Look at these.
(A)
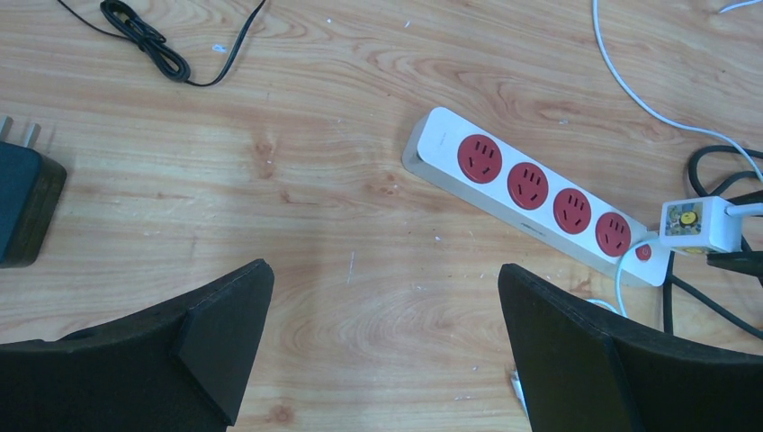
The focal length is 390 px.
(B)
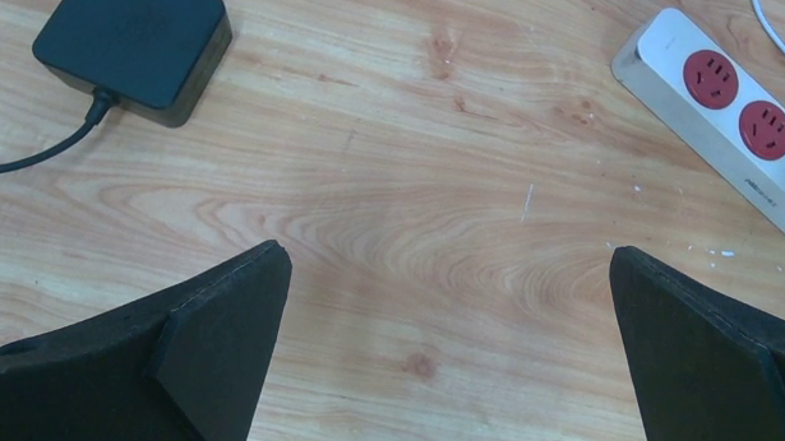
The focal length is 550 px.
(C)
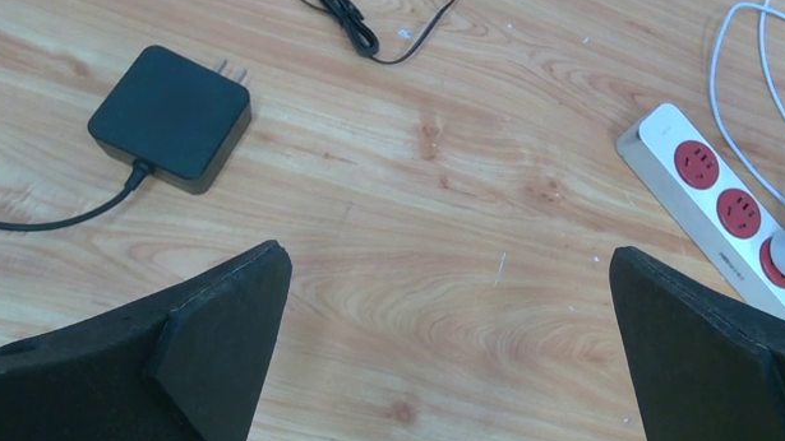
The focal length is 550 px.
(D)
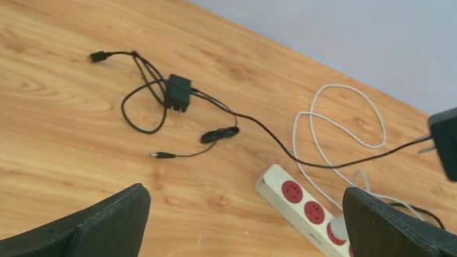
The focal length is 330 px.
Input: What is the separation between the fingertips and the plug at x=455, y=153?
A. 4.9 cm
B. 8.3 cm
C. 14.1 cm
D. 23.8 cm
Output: D.
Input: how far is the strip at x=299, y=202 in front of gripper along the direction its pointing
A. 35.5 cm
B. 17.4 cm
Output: B.
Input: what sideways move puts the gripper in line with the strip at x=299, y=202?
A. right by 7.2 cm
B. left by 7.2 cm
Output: A.
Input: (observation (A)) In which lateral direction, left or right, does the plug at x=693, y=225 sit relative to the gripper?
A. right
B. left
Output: A.
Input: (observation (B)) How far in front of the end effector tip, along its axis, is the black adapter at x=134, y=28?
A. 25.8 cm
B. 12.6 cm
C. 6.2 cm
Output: B.
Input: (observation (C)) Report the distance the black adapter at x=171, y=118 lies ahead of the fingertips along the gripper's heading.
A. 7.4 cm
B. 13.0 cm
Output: B.
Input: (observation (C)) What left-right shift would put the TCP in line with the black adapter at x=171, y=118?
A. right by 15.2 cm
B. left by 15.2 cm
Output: B.
